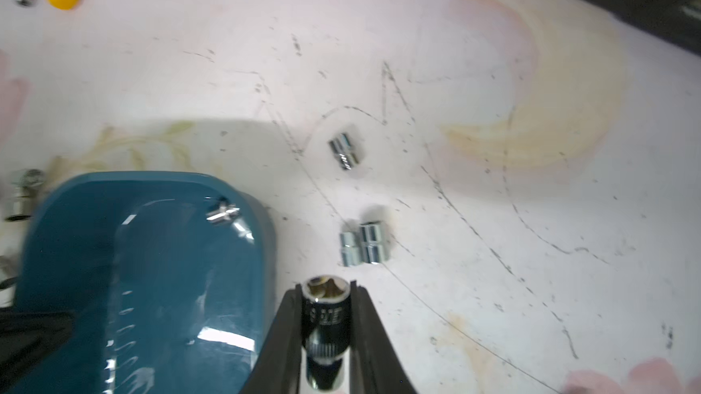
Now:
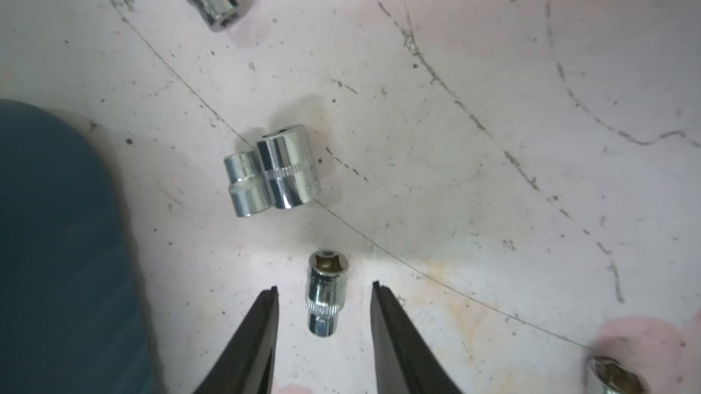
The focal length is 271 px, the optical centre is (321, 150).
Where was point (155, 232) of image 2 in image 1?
[287, 273]
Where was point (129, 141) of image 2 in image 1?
[285, 218]
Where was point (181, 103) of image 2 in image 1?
[317, 201]
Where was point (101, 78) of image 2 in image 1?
[278, 185]
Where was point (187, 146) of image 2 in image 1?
[316, 224]
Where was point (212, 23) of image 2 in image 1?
[346, 169]
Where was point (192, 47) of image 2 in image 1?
[328, 175]
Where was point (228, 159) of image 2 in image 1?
[342, 234]
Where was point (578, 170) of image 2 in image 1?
[533, 264]
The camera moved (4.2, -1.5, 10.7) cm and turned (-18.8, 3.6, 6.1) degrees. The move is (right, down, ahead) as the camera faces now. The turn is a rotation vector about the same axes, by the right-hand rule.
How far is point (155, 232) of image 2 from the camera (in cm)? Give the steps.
In image 1: (287, 273)
Lens distortion: small, but non-square pixels can throw off triangulation
Depth by eye ≈ 12.5 cm
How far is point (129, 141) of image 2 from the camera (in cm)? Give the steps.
In image 1: (285, 218)
Lens distortion: small
With the camera's turn undone = (285, 218) rotated by (18.8, -3.6, -6.1) degrees = (271, 132)
Shift in x = 271 − 129 = 142 px
Pixels from centre = 271 − 321 = -50 px
Depth = (focal length × move right − pixels from centre × move ahead) ÷ shift = (271 × 4.2 − (-50) × 10.7) ÷ 142 = (1138.2 − (-535)) ÷ 142 = 1673.2 ÷ 142 = 11.8 cm
